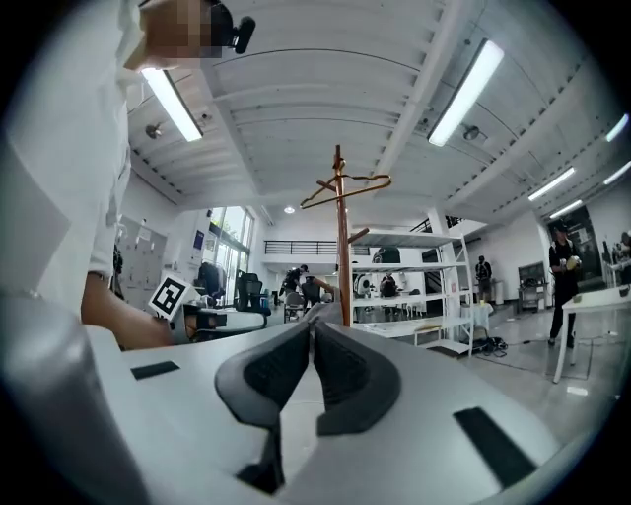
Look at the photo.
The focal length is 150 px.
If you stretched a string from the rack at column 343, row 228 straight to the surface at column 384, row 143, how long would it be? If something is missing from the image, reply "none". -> 1.87 metres
